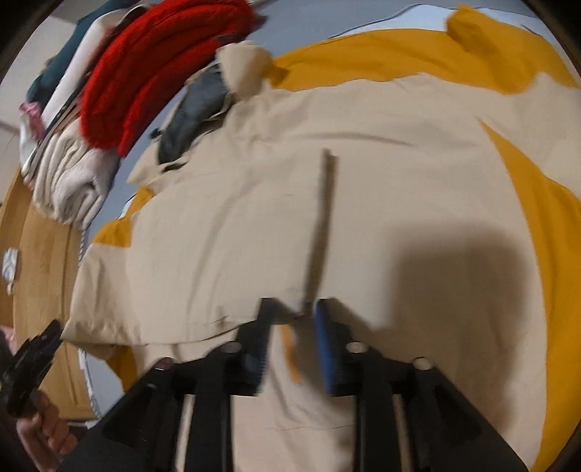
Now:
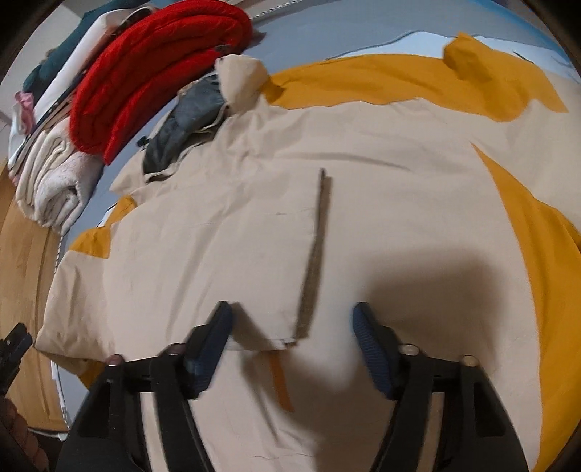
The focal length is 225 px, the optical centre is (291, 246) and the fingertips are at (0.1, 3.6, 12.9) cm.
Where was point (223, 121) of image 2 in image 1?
[230, 108]
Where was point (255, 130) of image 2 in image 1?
[262, 115]
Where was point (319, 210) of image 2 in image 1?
[325, 189]
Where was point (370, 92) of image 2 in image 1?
[373, 69]
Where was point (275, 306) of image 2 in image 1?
[284, 283]
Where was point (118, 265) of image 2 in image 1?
[140, 253]
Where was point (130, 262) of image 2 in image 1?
[151, 249]
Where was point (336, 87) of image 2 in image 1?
[339, 66]
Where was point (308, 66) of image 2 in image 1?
[311, 46]
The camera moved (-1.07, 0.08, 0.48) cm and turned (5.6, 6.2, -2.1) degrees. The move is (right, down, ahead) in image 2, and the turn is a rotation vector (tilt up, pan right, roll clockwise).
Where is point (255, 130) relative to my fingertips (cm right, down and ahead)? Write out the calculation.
Match in image 1: (262, 115)
Lens distortion: large, but it has little effect on this depth
With the camera's turn undone = (262, 115) rotated by (-5.6, -6.2, 2.1) degrees = (243, 140)
Disparity in x = 243 − 255 = -12 px
Pixels from centre = 243 − 291 = -48 px
Depth = (focal length × move right − pixels from centre × move ahead) ÷ disparity = (225 × (-1.07) − (-48) × 0.48) ÷ (-12) = (-240.75 − (-23.04)) ÷ (-12) = -217.71 ÷ (-12) = 18.1 cm
Right of the camera ≈ -3.2 cm
Down from the camera ≈ -10.3 cm
From the fingertips = (right, down, depth) − fingertips = (-3.2, -10.3, 18.1) − (0.1, 3.6, 12.9) = (-3.3, -13.9, 5.2) cm
Between the fingers? no
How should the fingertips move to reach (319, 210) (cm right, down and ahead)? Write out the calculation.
Match in image 1: (325, 189)
Lens distortion: small
With the camera's turn undone = (325, 189) rotated by (-5.6, -6.2, 2.1) degrees = (302, 213)
Disparity in x = 302 − 319 = -17 px
Pixels from centre = 302 − 291 = 11 px
Depth = (focal length × move right − pixels from centre × move ahead) ÷ disparity = (225 × (-1.07) − 11 × 0.48) ÷ (-17) = (-240.75 − 5.28) ÷ (-17) = -246.03 ÷ (-17) = 14.5 cm
Right of the camera = (x − centre x) × depth ÷ focal length = (319 − 291) × 14.5 ÷ 225 = 1.8 cm
Down from the camera = (y − centre y) × depth ÷ focal length = (210 − 246) × 14.5 ÷ 225 = -2.3 cm
From the fingertips = (right, down, depth) − fingertips = (1.8, -2.3, 14.5) − (0.1, 3.6, 12.9) = (1.7, -5.9, 1.6) cm
Between the fingers? no
